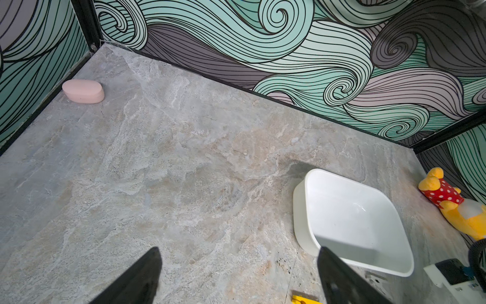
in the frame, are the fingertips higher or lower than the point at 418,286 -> The fingertips are higher in the frame.
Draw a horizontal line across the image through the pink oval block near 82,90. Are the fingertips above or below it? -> In the image, the fingertips are below the pink oval block near 82,90.
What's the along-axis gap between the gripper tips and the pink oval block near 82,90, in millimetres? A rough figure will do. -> 282 millimeters more.
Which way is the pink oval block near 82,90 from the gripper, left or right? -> That's left.
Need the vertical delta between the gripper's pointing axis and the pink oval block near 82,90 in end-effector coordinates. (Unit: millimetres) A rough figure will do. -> You need 45 millimeters up.
